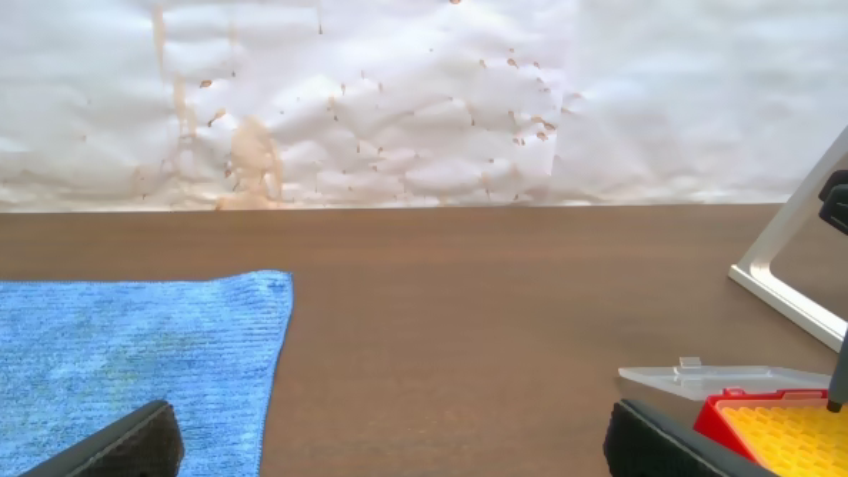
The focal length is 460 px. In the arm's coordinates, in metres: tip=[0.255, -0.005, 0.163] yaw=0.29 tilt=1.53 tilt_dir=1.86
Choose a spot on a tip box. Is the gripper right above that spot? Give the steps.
Tip box: at (791, 427)
Where the gripper would land: below the image
Gap right in the image ~ 0.212 m
Gap up in the image ~ 0.114 m
Image right, in the arm's axes = (cos(yaw), sin(yaw)) = (cos(0.29), sin(0.29)) = (0.958, 0.286)
Image up, in the arm's axes = (-sin(yaw), cos(yaw)) = (-0.286, 0.958)
Move = gap right * image right + gap up * image up = 0.212 * (0.958, 0.286) + 0.114 * (-0.286, 0.958) = (0.170, 0.170) m
Goal = tip + move = (0.255, -0.005) + (0.170, 0.170) = (0.425, 0.165) m
Length of the move = sqrt(0.170**2 + 0.170**2) = 0.240 m
Lined up (within 0.02 m)? 0.240 >= 0.02, so no
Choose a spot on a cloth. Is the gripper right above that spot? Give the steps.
Cloth: at (92, 386)
Where the gripper would land: below the image
Gap right in the image ~ -0.216 m
Gap up in the image ~ 0.166 m
Image right, in the arm's axes = (cos(yaw), sin(yaw)) = (cos(0.29), sin(0.29)) = (0.958, 0.286)
Image up, in the arm's axes = (-sin(yaw), cos(yaw)) = (-0.286, 0.958)
Move = gap right * image right + gap up * image up = -0.216 * (0.958, 0.286) + 0.166 * (-0.286, 0.958) = (-0.254, 0.097) m
Goal = tip + move = (0.255, -0.005) + (-0.254, 0.097) = (0.001, 0.092) m
Length of the move = sqrt((-0.254)**2 + 0.097**2) = 0.272 m
Lined up (within 0.02 m)? 0.272 >= 0.02, so no
